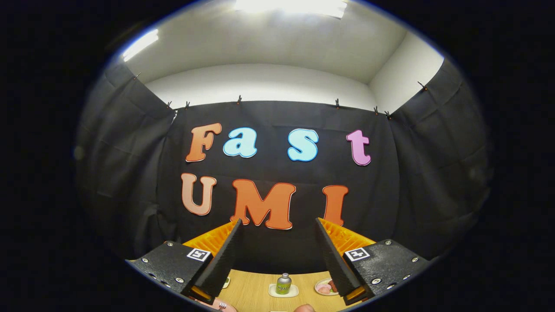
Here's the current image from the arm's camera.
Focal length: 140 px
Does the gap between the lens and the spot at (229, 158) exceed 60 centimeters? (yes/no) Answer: Yes.
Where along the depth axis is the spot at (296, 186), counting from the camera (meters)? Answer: About 0.747 meters.
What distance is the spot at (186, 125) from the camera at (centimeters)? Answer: About 95.0 centimeters.
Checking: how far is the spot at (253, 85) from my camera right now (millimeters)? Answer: About 1680 millimeters.
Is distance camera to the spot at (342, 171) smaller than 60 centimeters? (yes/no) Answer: No.
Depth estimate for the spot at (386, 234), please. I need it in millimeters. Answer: About 594 millimeters.
